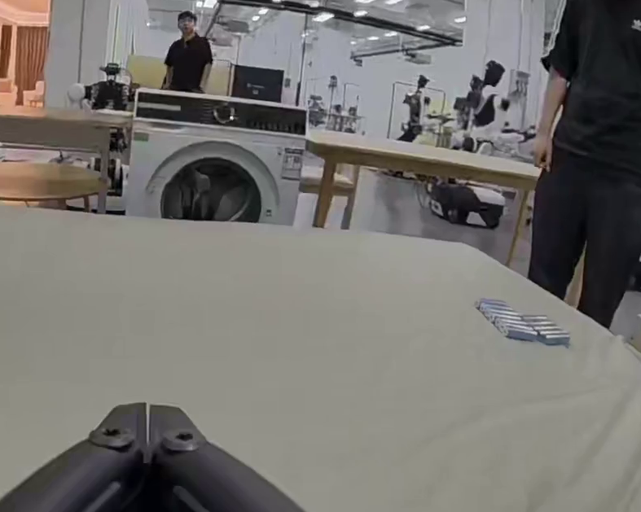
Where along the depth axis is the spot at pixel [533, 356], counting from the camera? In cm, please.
67.6cm.
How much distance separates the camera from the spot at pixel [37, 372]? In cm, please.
38.1cm.
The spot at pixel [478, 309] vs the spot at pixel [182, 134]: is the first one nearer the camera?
Yes.
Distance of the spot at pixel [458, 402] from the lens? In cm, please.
52.3cm.
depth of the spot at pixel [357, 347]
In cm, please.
60.8cm.
